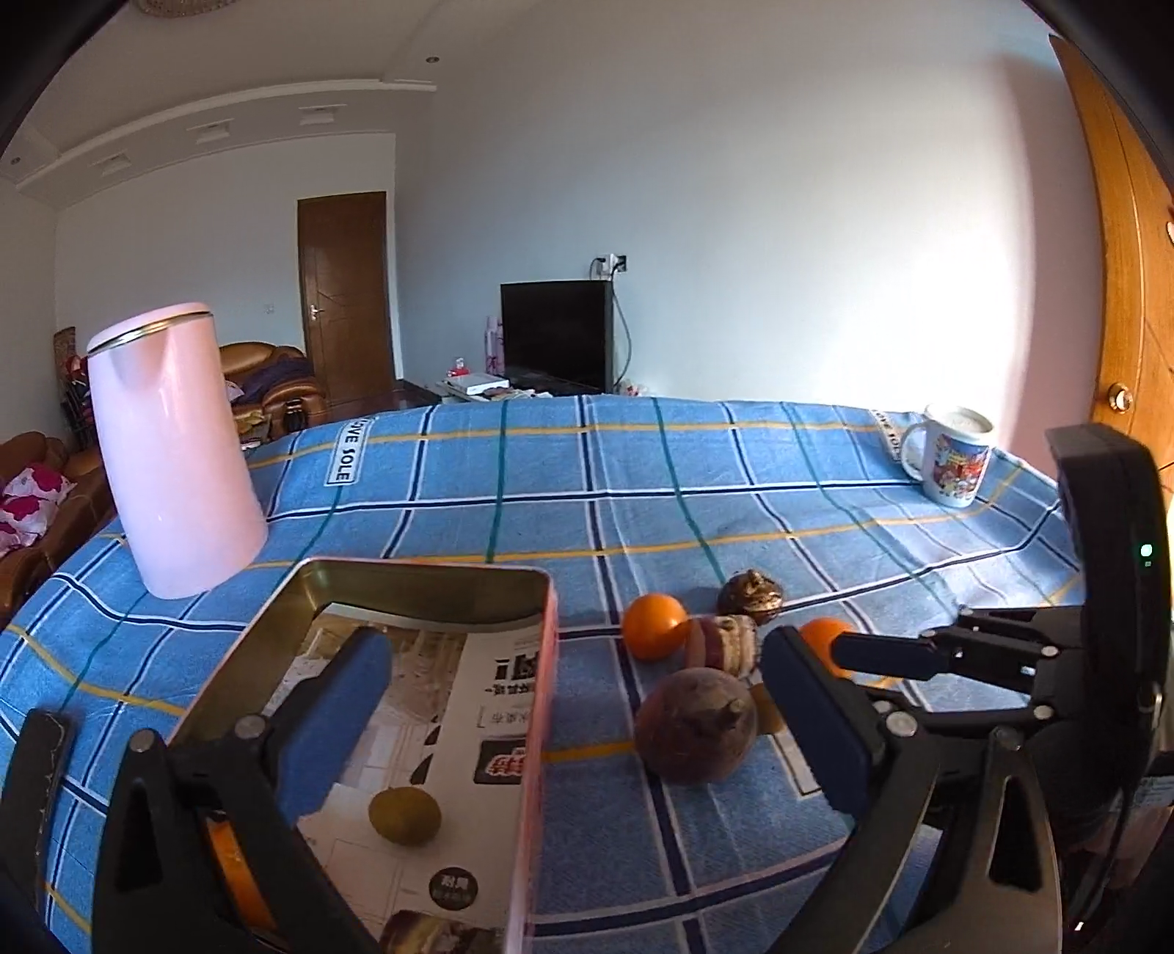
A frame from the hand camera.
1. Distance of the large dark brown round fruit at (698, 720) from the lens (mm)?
Maybe 144 mm.
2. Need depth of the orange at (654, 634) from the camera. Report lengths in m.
About 0.215 m from the camera.
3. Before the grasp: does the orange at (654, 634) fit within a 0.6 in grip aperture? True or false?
false
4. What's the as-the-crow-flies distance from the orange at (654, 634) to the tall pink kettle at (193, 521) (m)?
That's roughly 0.334 m.
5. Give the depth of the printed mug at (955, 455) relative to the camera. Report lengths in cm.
I'd say 35.0 cm.
